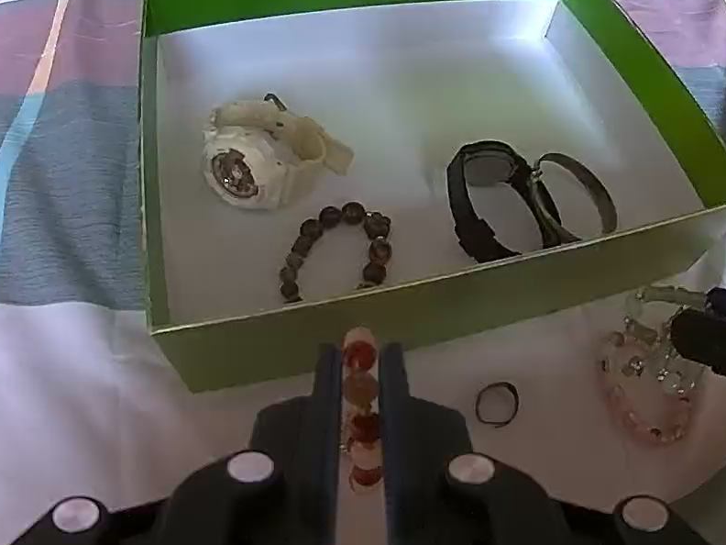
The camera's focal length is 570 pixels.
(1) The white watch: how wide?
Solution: About 6.6 cm
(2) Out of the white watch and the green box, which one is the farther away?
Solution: The white watch
